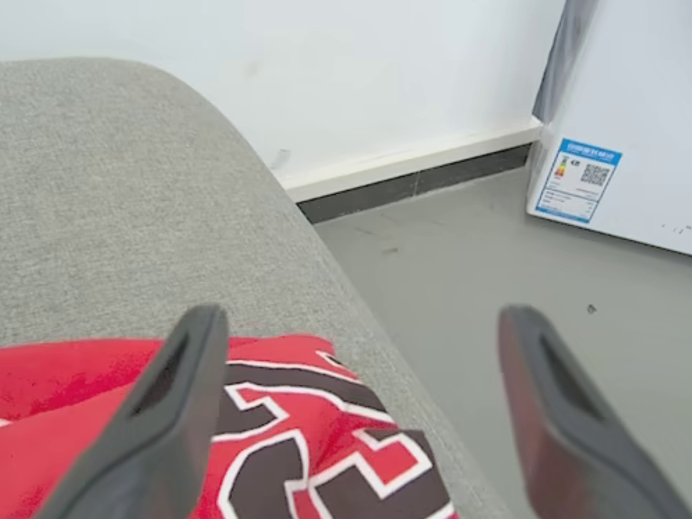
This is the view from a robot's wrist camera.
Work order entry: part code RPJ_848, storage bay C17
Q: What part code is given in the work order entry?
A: The part code is RPJ_848.
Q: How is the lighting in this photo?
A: Bright and fairly even
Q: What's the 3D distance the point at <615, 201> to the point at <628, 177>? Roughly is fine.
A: About 37 millimetres
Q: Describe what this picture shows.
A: A red, black and white patterned cloth lies on a grey fabric surface between two gripper fingers, with a grey floor, a white wall and a white boxy object bearing a label in the background.
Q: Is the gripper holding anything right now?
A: No, its fingers are open and nothing is held between them.
